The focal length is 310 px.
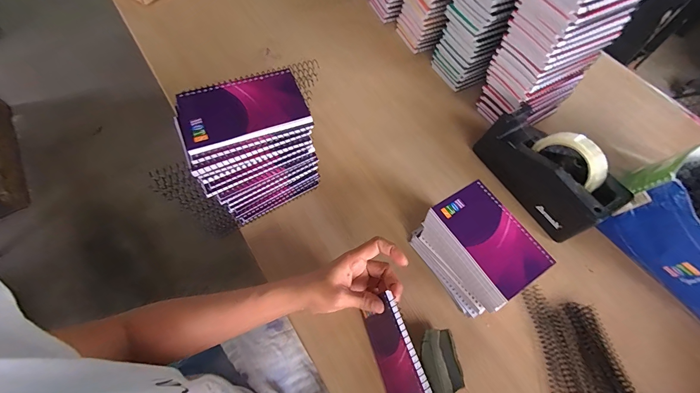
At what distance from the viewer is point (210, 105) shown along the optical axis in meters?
0.340

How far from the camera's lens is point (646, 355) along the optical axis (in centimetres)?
43.3

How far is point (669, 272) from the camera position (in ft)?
1.360

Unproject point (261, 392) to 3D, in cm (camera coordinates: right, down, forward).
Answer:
(-14.0, 30.9, 49.3)

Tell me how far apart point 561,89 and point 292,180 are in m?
0.496

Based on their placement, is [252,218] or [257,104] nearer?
[257,104]

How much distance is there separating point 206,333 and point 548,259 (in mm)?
400

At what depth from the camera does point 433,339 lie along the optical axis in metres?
0.324

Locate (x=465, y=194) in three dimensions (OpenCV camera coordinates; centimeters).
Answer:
(14.5, -0.3, 39.0)

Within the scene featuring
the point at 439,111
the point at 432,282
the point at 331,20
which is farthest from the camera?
the point at 331,20

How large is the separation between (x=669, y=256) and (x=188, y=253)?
68.99 inches

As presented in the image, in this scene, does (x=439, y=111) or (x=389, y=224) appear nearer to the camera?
(x=389, y=224)

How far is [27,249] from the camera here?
1548mm

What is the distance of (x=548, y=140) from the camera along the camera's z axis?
44.9 cm

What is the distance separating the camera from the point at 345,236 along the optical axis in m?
0.471

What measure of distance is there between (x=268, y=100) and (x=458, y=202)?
25.4cm

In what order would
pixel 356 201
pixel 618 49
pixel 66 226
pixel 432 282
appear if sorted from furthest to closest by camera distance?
pixel 618 49 > pixel 66 226 > pixel 356 201 > pixel 432 282

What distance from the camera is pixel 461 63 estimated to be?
22.86 inches

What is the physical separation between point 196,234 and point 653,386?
171.2cm

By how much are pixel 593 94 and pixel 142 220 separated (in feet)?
6.381

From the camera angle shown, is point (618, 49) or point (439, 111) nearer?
point (439, 111)

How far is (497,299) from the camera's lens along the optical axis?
0.351 meters

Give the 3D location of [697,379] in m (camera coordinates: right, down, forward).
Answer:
(0.471, 0.249, 0.424)
